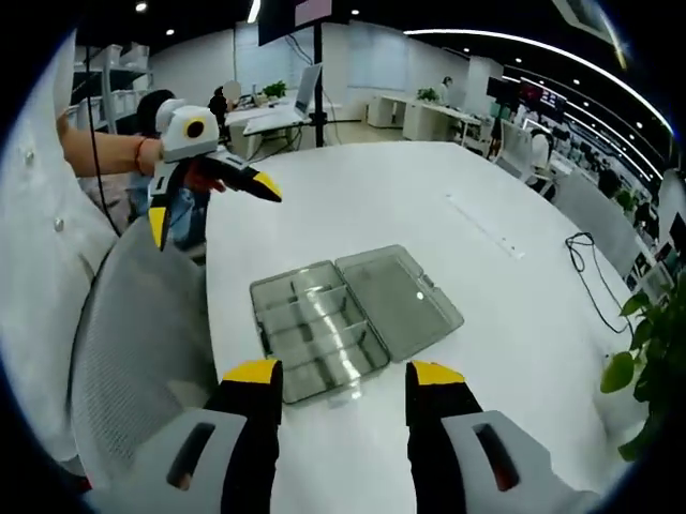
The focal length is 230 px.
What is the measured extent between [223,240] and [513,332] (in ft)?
1.785

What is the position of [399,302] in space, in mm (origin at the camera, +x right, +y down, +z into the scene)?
(73, 54, 287)

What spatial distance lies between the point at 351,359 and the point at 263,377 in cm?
18.9

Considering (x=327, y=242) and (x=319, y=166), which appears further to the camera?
(x=319, y=166)

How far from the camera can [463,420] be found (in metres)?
0.054

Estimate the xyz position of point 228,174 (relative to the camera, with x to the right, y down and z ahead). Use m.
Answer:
(-0.152, -0.116, 0.258)

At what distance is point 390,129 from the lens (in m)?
4.212

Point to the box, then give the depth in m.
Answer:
(323,327), 0.284 m

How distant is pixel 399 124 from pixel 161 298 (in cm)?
520.1

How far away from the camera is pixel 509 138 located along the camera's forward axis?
1.280 m

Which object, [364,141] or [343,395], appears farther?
[364,141]

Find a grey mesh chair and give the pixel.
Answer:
[140,343]

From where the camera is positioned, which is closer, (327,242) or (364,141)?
(327,242)

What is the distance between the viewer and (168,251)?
0.913 ft

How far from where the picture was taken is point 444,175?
66.2 cm

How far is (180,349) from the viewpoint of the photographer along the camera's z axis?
226 mm

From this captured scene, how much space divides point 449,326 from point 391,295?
88 mm

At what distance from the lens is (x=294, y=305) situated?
0.302m

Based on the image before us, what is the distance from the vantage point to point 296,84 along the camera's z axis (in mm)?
3552
